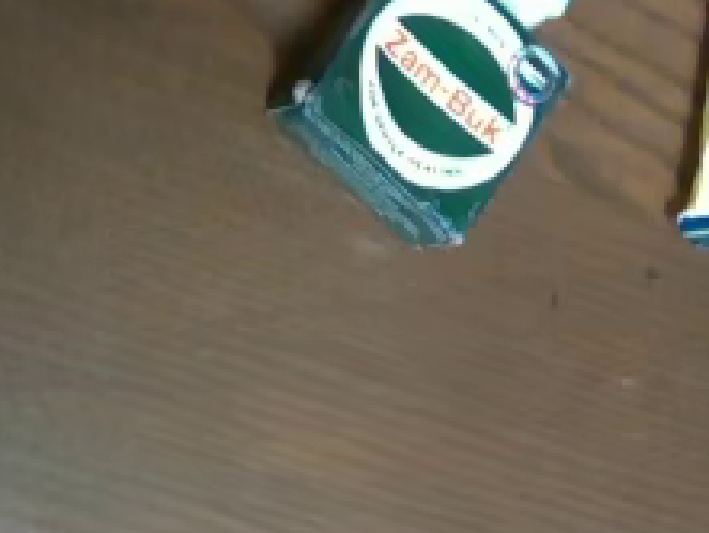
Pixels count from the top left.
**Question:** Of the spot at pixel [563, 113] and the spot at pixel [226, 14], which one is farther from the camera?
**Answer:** the spot at pixel [563, 113]

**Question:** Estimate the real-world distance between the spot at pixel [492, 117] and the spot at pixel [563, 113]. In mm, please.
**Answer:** 49 mm

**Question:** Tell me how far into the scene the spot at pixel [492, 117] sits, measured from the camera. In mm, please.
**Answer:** 308 mm

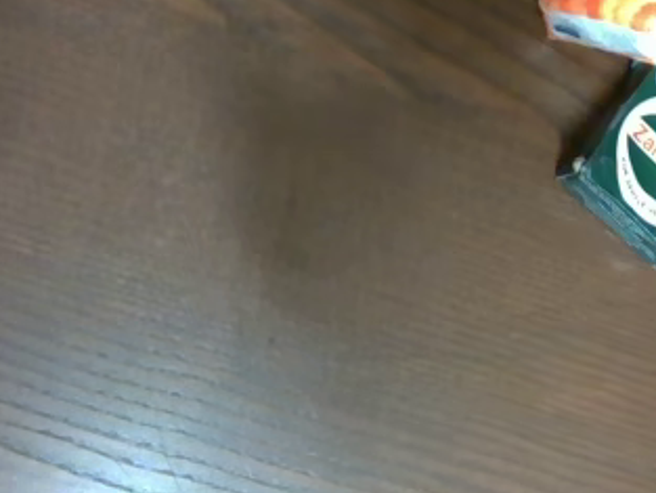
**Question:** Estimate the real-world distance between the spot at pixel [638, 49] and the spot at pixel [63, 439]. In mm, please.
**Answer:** 265 mm

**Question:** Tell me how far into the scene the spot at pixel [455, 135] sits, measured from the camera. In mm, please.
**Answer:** 285 mm

